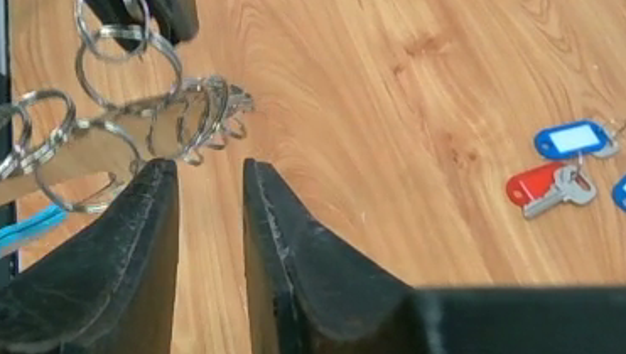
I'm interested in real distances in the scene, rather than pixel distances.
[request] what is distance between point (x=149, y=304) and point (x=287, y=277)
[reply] 1.9 cm
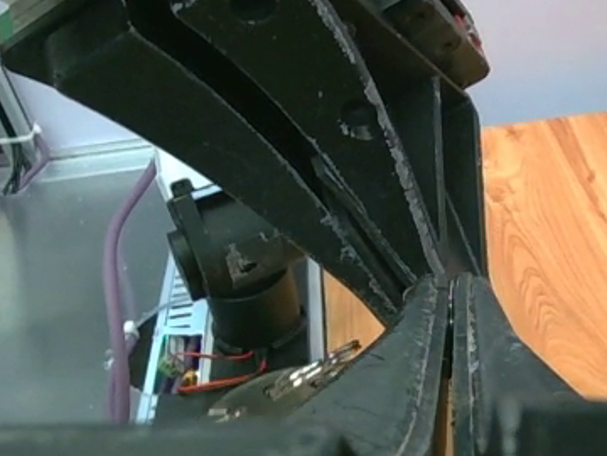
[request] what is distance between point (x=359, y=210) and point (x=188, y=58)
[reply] 4.7 cm
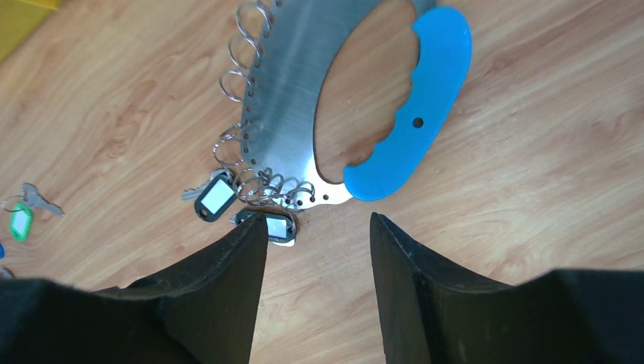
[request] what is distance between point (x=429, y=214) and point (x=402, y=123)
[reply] 5.9 cm
